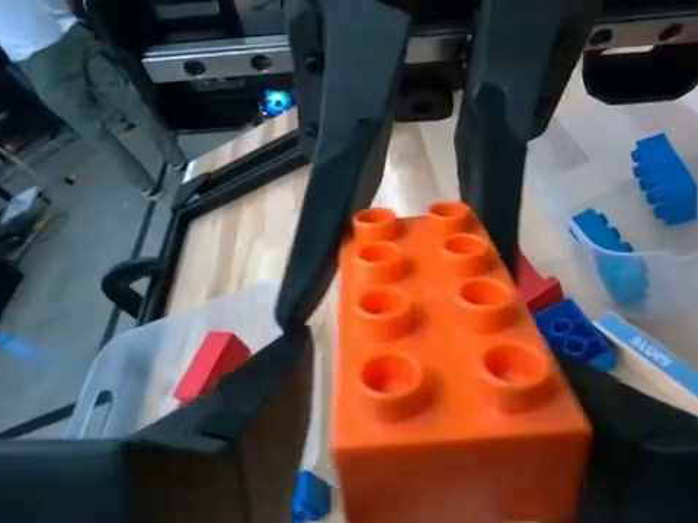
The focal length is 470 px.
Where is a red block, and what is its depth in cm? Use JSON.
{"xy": [223, 353], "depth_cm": 37.6}
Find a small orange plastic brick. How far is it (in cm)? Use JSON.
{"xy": [461, 433], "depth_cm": 5.7}
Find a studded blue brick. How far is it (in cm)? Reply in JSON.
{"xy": [313, 488], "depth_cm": 31.2}
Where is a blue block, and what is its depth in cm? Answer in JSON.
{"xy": [662, 173], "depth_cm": 33.9}
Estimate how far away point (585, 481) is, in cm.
6.2
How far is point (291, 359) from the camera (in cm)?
8.5
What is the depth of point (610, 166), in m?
0.40
